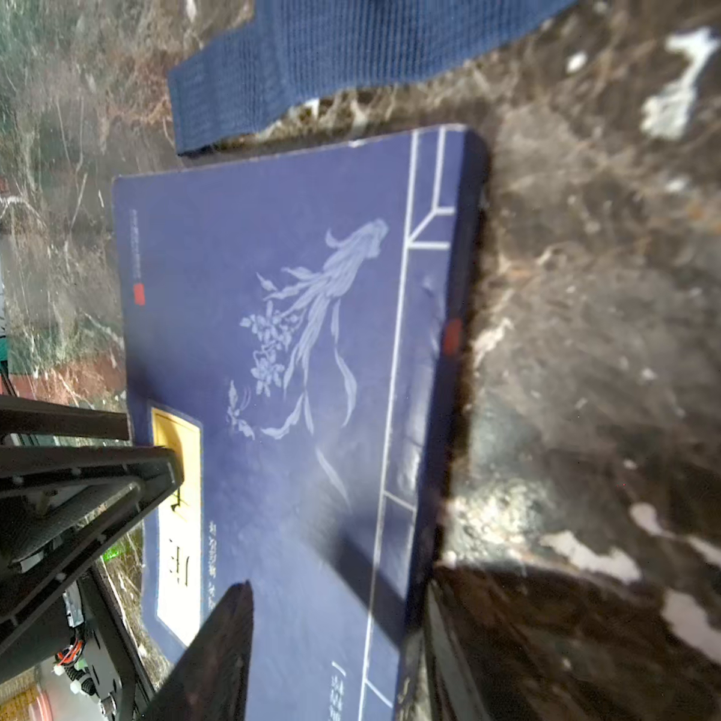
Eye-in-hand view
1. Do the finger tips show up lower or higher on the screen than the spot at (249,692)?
The finger tips are higher in the image.
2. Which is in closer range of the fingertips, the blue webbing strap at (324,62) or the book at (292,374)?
Closer one's the book.
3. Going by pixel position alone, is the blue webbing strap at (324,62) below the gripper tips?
No.
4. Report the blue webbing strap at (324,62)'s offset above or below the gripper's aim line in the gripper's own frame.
It's 105 mm up.
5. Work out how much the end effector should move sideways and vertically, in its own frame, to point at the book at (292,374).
Move 9 mm left and 40 mm up.
